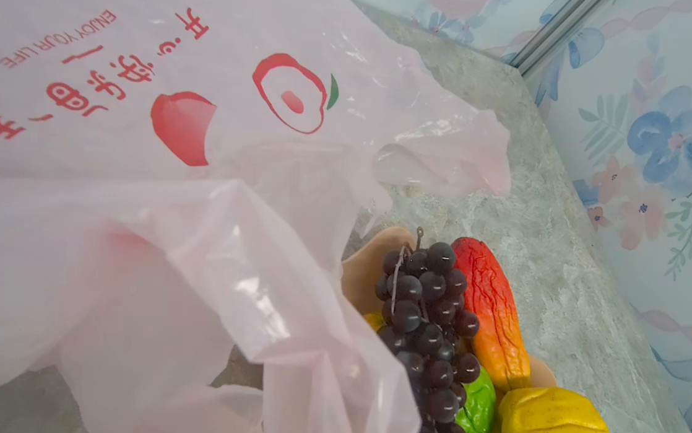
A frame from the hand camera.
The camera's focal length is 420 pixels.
Q1. What distance separates the spot at pixel (502, 258) from the camera? [cm] No need to be exact. Number only.
A1. 50

Q2. the spot at pixel (617, 347) vs the spot at pixel (80, 98), which is further away
A2. spot at pixel (617, 347)

Q3. From the camera, how far is the spot at pixel (424, 345)? [cm] No need to be exact. Number only.
A3. 25

Q4. What's the camera's distance to the spot at pixel (609, 173)? [cm] No need to be exact. Number only.
A4. 70

Q5. Between the spot at pixel (69, 69) and the spot at pixel (593, 384), what's closest to the camera?
A5. spot at pixel (69, 69)

Q6. I'd like to know the distance between the spot at pixel (424, 345) and the spot at pixel (80, 98). [cm] No need to be exact. Number only.
A6. 22

